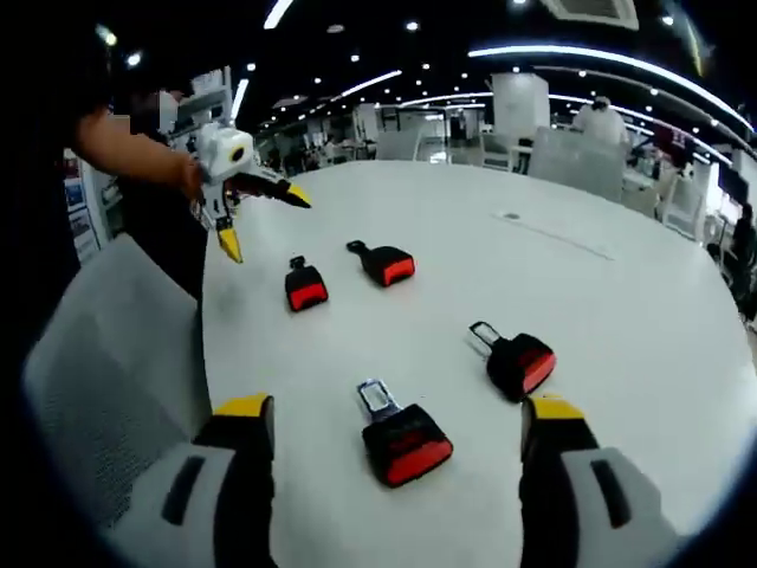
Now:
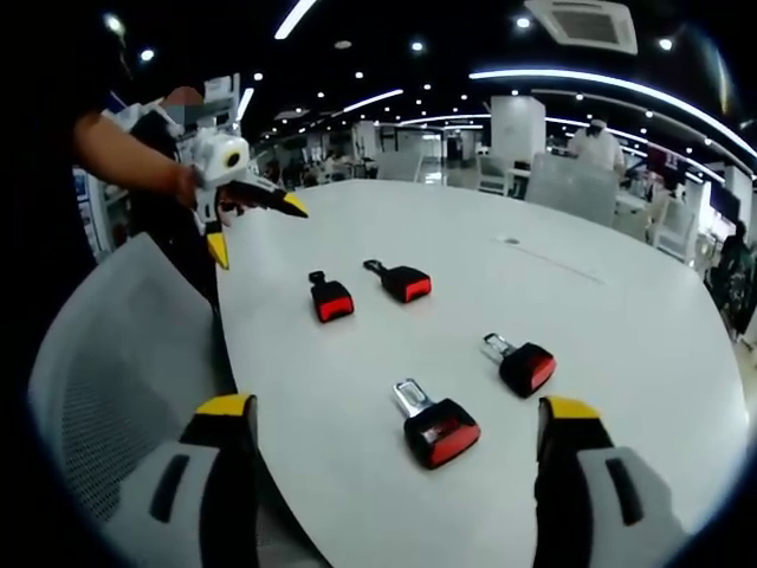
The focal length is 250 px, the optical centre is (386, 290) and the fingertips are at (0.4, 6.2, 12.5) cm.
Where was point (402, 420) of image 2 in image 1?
[362, 428]
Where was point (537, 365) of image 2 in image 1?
[532, 362]
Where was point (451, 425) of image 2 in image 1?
[416, 438]
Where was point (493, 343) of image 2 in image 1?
[481, 334]
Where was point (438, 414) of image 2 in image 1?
[402, 424]
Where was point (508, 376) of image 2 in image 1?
[496, 375]
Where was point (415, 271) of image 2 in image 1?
[398, 251]
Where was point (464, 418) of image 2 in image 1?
[432, 430]
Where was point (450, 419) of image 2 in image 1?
[415, 431]
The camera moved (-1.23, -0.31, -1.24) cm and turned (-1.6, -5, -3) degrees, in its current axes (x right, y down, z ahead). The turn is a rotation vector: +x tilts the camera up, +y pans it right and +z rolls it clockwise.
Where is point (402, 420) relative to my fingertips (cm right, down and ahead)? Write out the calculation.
Same point in image 1: (362, 428)
Lens distortion: too large to triangulate
Depth ≈ 20.1 cm
Right of the camera ≈ 1.4 cm
Down from the camera ≈ 11.6 cm
From the fingertips = (right, down, depth) − fingertips = (1.4, 11.6, 20.1) − (0.4, 6.2, 12.5) = (1.0, 5.4, 7.6) cm
Between the fingers? no
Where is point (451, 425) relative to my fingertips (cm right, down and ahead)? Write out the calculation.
Same point in image 1: (416, 438)
Lens distortion: too large to triangulate
Depth ≈ 16.6 cm
Right of the camera ≈ 4.9 cm
Down from the camera ≈ 10.3 cm
From the fingertips = (right, down, depth) − fingertips = (4.9, 10.3, 16.6) − (0.4, 6.2, 12.5) = (4.5, 4.1, 4.1) cm
Between the fingers? no
